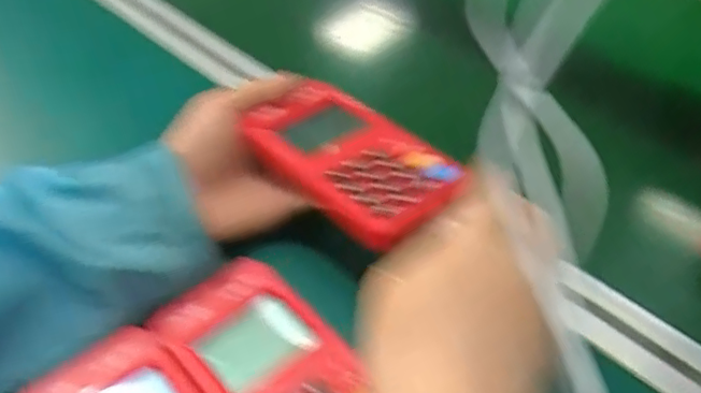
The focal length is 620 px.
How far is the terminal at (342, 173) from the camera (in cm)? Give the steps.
Opposite edges: (258, 104), (425, 221)
Physical size: about 11.7 cm
Size in pixels = sqrt((425 - 258)^2 + (221 - 104)^2) = 204 px
Depth = focal length * physical size / size in pixels = 620 * 11.7 / 204 = 35.6 cm
